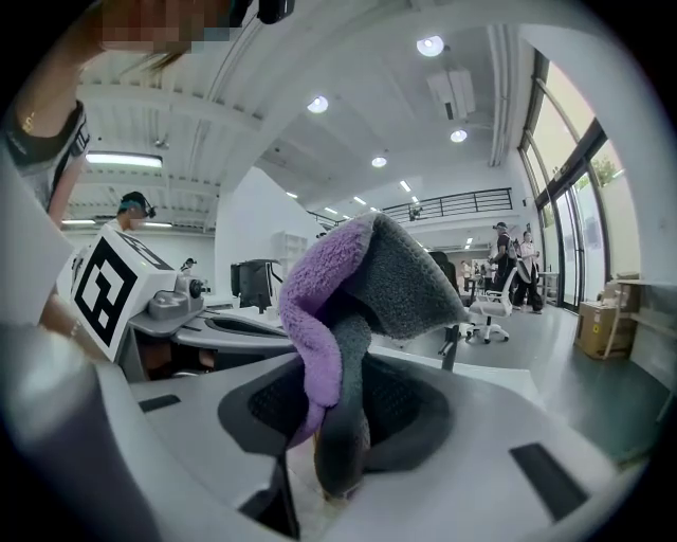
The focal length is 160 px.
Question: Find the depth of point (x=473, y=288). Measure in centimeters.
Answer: 163.6 centimeters

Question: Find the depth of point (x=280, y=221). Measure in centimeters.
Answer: 388.1 centimeters

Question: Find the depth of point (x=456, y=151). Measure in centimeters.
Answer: 352.2 centimeters

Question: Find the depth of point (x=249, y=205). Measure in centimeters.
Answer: 299.4 centimeters

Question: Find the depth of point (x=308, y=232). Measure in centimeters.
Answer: 475.8 centimeters

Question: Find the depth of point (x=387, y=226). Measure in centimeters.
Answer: 7.9 centimeters

